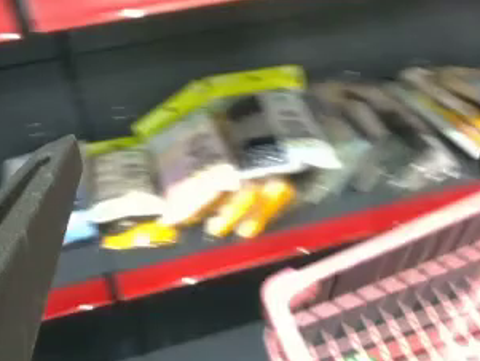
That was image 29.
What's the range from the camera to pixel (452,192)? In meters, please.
about 0.810 m
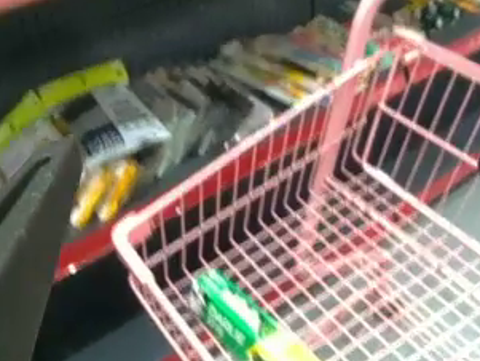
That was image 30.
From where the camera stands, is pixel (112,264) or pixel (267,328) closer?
pixel (267,328)
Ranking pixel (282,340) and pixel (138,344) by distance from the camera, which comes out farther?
pixel (138,344)
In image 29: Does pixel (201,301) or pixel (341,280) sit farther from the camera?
pixel (201,301)
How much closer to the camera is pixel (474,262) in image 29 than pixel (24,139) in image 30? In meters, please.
0.325 m
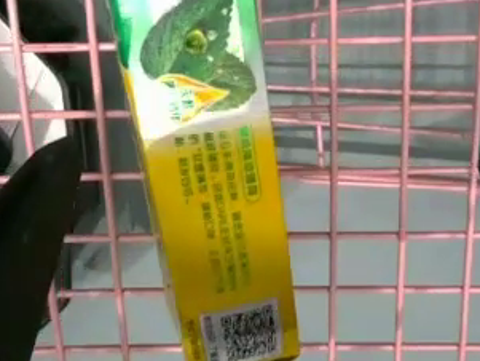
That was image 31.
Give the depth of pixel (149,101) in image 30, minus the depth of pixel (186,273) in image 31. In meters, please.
0.786 m
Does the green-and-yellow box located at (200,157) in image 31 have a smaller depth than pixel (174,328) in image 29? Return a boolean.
true
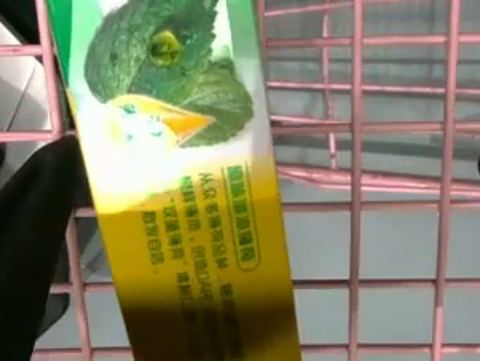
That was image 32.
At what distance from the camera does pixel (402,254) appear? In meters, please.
about 0.804 m
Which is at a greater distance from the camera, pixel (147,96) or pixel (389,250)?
pixel (389,250)
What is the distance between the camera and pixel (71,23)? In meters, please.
about 0.102 m
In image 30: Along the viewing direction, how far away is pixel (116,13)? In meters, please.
about 0.974 m
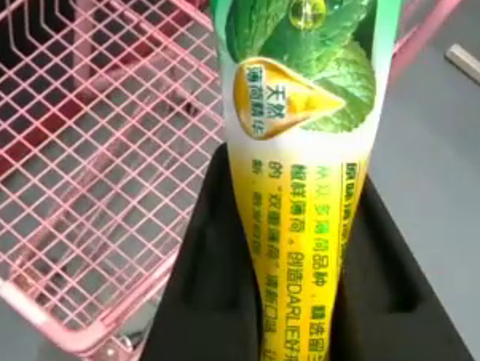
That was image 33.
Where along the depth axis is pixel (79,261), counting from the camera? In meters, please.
about 1.078 m
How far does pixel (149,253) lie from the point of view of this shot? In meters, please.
about 1.129 m
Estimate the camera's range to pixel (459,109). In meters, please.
about 1.391 m
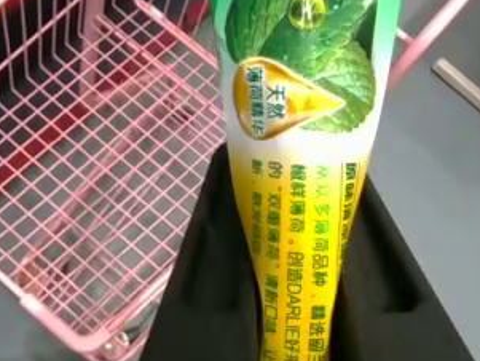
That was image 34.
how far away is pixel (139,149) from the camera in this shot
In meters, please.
about 1.270 m
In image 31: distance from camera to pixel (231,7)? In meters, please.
about 0.146 m
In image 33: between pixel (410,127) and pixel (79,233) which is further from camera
pixel (410,127)
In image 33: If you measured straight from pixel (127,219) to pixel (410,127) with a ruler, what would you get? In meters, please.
about 0.745 m
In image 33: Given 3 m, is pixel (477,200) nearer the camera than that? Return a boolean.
true
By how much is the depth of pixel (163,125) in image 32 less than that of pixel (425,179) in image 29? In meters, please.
0.707 m
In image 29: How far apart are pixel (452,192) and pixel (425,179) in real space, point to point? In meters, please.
about 0.045 m
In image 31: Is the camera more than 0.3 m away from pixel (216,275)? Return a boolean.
false
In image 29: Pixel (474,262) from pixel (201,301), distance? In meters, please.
about 0.601 m
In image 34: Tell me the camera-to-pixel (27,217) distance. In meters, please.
about 1.196 m
